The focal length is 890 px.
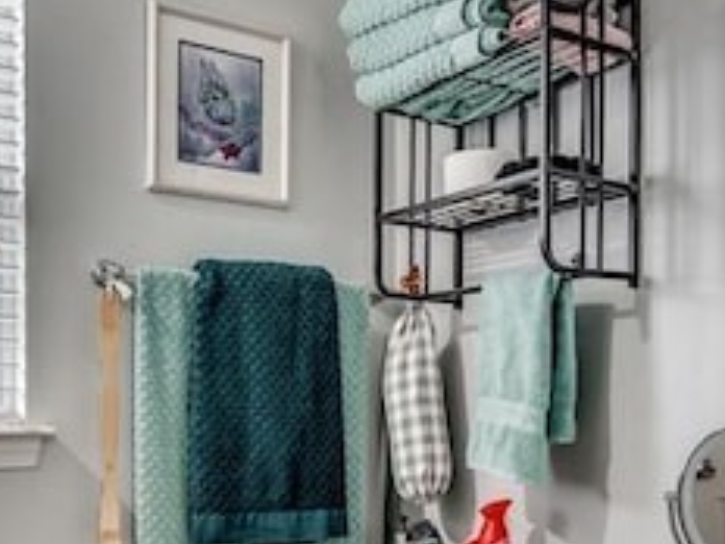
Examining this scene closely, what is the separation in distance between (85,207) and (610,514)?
1.09 metres

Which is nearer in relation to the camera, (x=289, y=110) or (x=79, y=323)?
(x=79, y=323)

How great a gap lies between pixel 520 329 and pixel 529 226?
11.0 inches

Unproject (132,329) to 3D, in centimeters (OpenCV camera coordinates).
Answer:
(-43, 11, 166)

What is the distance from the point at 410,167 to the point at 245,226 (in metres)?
0.39

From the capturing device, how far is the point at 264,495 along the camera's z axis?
167cm

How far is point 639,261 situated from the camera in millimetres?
1520

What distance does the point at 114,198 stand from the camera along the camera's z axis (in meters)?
1.70

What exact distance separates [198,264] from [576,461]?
31.0 inches

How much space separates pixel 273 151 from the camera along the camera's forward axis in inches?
74.6

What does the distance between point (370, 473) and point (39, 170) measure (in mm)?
912

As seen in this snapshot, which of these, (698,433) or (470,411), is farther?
(470,411)

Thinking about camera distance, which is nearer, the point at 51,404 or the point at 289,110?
the point at 51,404

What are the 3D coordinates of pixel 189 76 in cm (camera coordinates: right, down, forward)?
(-34, -37, 181)

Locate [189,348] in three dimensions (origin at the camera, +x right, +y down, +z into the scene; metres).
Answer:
(-0.33, 0.15, 1.67)

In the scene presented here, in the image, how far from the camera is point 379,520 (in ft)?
6.30

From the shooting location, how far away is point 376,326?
199 cm

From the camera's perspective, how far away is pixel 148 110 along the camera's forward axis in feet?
5.72

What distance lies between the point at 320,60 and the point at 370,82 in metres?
0.24

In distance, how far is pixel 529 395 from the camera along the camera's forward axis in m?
1.49

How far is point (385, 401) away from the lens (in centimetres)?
186
